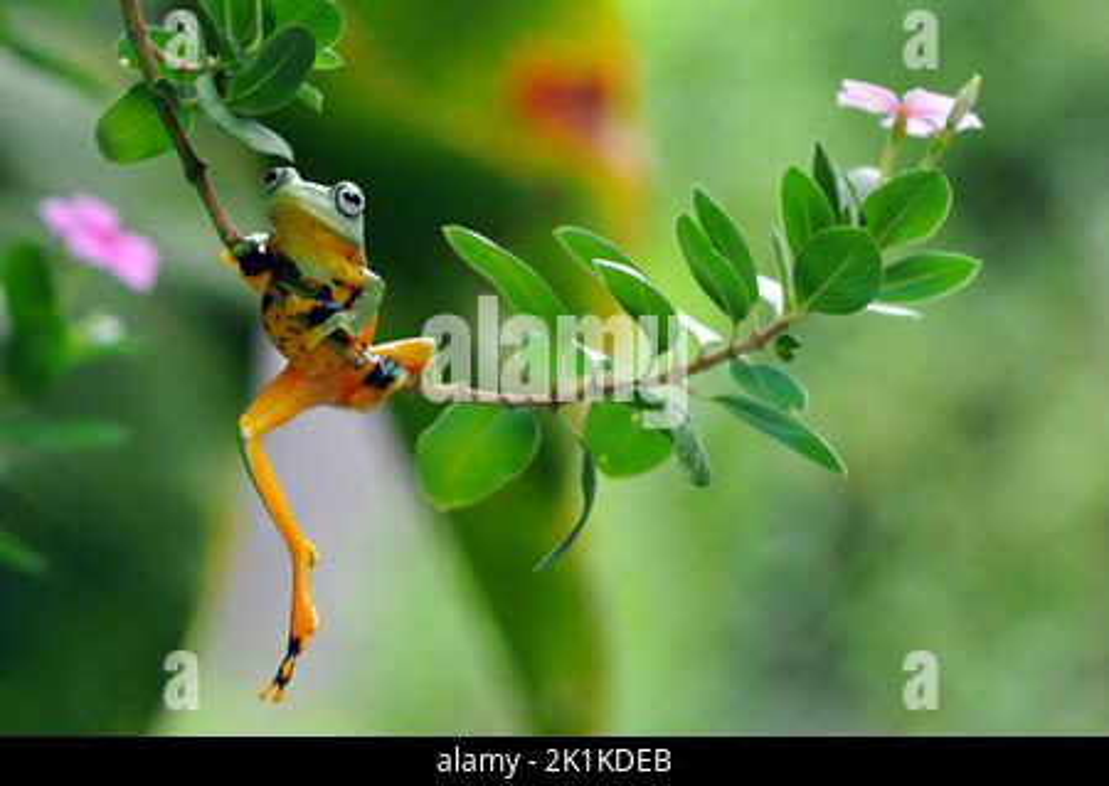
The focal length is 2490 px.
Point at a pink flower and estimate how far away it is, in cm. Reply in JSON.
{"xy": [905, 107], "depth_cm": 62.0}
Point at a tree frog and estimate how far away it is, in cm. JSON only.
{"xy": [314, 351], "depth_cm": 54.0}
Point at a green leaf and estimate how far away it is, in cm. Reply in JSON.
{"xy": [784, 432], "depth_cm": 64.8}
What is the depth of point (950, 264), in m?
0.66
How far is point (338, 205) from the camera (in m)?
0.54
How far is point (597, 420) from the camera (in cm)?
67.7
